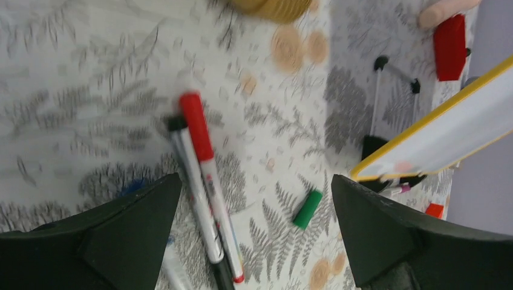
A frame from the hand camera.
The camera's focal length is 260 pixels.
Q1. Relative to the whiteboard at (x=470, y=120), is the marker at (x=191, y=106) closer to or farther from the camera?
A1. closer

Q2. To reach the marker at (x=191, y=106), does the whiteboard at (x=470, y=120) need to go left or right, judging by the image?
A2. left

